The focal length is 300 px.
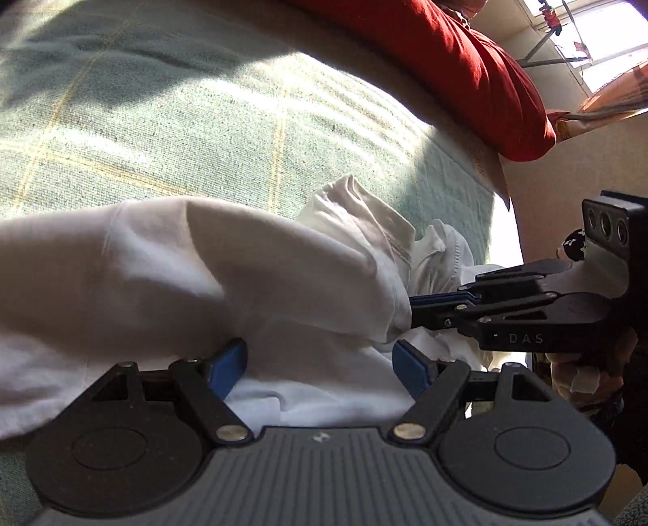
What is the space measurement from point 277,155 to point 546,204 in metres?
1.608

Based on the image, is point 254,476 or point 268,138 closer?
point 254,476

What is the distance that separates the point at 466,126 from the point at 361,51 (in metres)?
0.288

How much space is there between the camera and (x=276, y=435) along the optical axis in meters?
0.059

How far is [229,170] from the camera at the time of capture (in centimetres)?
17.1

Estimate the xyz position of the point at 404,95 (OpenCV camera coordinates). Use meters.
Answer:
(0.113, -0.238, 0.341)

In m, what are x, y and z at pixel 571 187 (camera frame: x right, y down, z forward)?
(1.283, -0.436, 1.093)

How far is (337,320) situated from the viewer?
143 mm

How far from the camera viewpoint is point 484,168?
480 millimetres

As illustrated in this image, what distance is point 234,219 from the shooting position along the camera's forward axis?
0.393 feet

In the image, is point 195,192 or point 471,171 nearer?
point 195,192

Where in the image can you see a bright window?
(600,45)

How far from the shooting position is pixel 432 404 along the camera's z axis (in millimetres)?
70

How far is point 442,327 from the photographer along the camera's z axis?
0.620 ft

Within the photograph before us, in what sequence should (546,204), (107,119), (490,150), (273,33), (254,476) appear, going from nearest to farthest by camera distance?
(254,476) → (107,119) → (273,33) → (490,150) → (546,204)

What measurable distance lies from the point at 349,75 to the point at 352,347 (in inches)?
11.12

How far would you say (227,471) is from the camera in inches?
1.86

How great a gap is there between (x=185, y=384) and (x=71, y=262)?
7.7 cm
